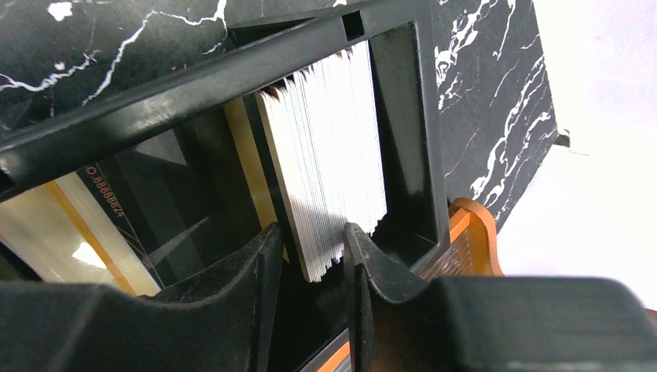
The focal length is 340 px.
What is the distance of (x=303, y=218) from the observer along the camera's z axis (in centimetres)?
13.2

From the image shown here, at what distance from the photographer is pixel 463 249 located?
322 mm

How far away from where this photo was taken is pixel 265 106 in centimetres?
10.5

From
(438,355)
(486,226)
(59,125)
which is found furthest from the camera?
(486,226)

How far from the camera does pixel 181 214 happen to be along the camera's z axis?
0.499 feet

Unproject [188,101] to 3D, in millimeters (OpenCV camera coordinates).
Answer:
(-34, -22, 82)

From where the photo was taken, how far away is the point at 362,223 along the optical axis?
15.7cm

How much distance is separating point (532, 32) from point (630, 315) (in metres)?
0.351

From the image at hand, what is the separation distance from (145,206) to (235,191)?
4.0cm

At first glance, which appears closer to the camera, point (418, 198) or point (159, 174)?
point (159, 174)

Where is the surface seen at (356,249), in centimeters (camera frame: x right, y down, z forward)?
(0.9, 1.9, 10.6)

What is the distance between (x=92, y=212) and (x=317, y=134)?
9.2cm

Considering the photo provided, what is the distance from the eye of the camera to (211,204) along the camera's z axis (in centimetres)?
16.0

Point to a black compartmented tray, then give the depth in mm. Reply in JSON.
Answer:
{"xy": [233, 70], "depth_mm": 84}

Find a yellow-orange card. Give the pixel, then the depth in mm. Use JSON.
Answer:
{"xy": [47, 233], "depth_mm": 123}

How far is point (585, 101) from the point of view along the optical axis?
37.6 centimetres

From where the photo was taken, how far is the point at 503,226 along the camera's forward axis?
1.379ft

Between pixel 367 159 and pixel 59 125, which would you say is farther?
pixel 367 159

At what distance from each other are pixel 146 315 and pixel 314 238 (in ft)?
0.328
